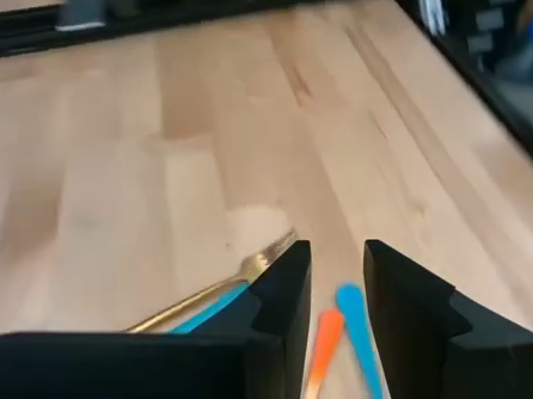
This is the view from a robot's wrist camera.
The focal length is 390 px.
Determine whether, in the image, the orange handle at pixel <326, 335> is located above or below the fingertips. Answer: below
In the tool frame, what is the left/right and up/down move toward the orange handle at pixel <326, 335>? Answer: right by 0.8 cm, then down by 12.9 cm
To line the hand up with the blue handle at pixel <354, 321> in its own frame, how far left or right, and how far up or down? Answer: right by 2.7 cm, then down by 12.4 cm
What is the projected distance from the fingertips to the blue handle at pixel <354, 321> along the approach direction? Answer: approx. 12.5 cm
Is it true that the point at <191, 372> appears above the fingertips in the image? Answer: no
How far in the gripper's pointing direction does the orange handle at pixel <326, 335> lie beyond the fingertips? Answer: approx. 11.7 cm
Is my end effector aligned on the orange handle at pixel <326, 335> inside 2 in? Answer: no
